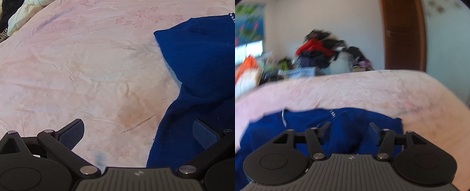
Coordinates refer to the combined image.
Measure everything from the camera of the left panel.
Compute the depth of the pink bedsheet at x=95, y=56 in camera coordinates. Answer in inches. No need to be exact. Just the number.

11

Estimate the depth separation of the spot at pixel x=137, y=2 relative to the spot at pixel x=177, y=91. Answer in inches. No need to be exact. Just the number.

7

dist the pink bedsheet at x=95, y=56 to the spot at pixel x=71, y=78? Answer in inches. No need to be exact. Just the number.

2

What's the z-distance of the spot at pixel x=24, y=135 from the camera? Answer in inches. No need to be exact. Just the number.

9

